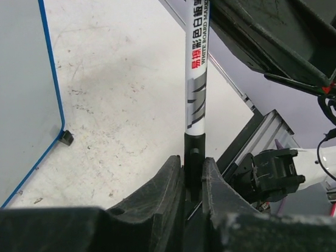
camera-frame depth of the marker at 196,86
12.0 centimeters

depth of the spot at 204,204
8.3 centimeters

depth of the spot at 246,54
14.4 centimeters

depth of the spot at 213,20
12.5 centimeters

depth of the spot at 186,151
13.0 centimeters

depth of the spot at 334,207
68.2 centimeters

